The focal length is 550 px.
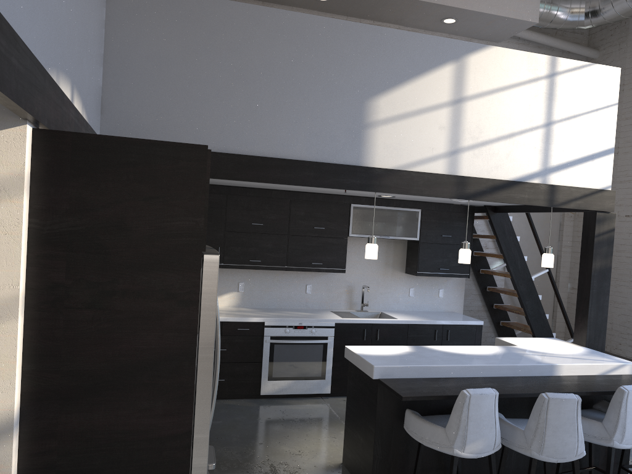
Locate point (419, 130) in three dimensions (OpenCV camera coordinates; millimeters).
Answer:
(841, -930, 4428)

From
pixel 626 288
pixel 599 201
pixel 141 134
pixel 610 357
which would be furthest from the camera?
pixel 626 288

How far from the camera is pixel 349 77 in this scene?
167 inches

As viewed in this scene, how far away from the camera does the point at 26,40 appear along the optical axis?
1.74 metres

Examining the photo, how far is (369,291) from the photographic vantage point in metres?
6.88

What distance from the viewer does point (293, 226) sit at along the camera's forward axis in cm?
623

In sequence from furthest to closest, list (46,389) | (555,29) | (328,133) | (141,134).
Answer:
(555,29) > (328,133) > (141,134) > (46,389)

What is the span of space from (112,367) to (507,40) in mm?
7393

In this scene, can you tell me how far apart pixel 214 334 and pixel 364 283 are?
15.8ft

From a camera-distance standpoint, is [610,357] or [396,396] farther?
[610,357]

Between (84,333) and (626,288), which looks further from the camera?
(626,288)

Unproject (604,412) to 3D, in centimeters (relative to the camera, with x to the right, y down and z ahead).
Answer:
(220, 127, 417)

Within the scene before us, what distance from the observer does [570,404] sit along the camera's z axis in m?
3.44

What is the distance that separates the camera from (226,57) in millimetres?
3984

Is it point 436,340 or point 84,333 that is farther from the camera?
point 436,340

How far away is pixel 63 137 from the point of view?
1.96 metres

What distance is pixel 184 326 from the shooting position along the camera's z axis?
2112 millimetres

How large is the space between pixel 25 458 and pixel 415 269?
528 cm

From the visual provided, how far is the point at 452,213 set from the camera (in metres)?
6.77

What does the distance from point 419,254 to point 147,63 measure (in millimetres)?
3997

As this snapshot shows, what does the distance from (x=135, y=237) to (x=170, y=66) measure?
7.36ft

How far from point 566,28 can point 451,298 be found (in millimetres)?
3939

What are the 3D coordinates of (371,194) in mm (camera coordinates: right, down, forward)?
(615, -558, 6021)
